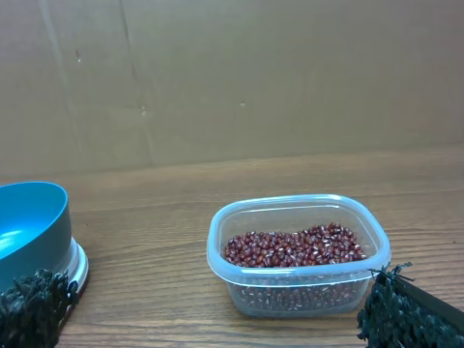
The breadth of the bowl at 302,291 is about 0.147m.
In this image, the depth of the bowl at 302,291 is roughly 0.259m.
